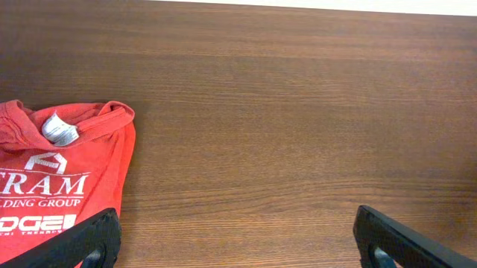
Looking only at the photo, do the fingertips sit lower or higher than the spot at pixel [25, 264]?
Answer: Higher
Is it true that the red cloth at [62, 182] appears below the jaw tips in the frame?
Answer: No
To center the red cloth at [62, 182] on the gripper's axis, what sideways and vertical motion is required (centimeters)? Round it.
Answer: 20 cm to the left, 10 cm down
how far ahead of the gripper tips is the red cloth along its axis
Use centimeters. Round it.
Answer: About 15 cm
